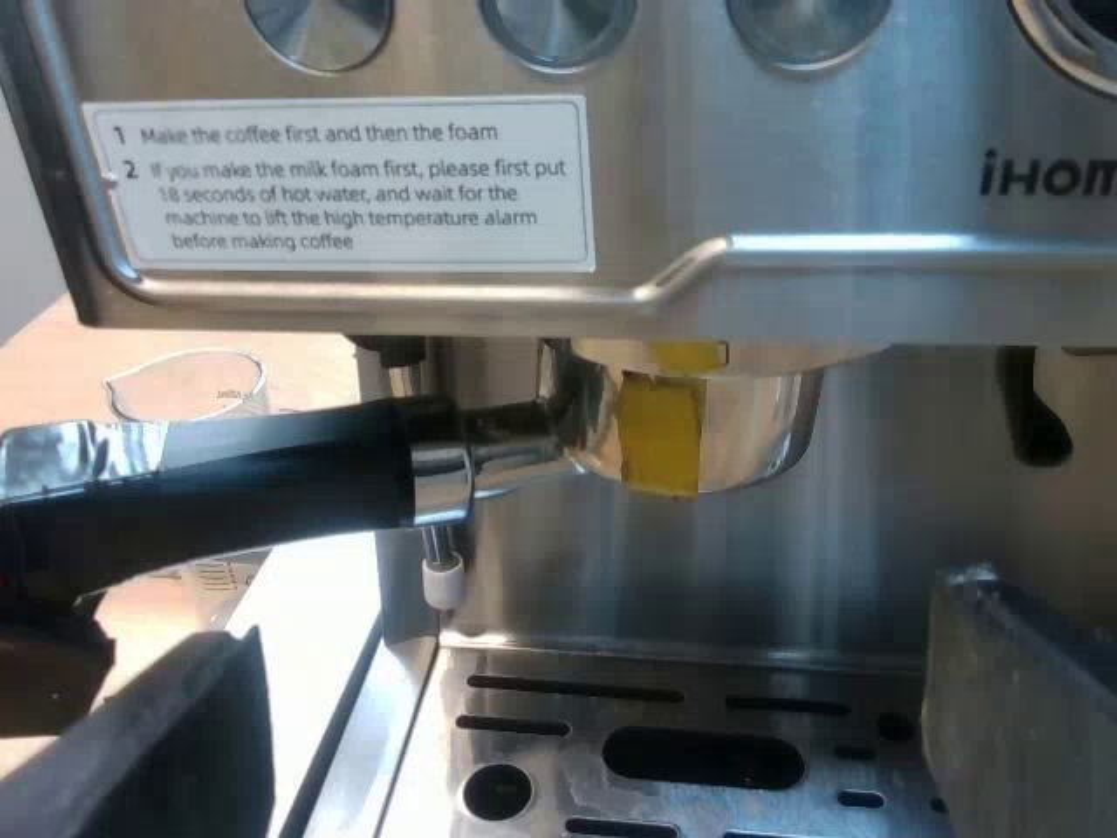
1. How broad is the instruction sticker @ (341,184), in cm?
2.5
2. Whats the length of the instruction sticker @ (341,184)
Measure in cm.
6.9
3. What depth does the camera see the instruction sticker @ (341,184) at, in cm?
15.0
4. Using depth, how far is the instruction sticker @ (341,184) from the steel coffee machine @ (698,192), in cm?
5.0
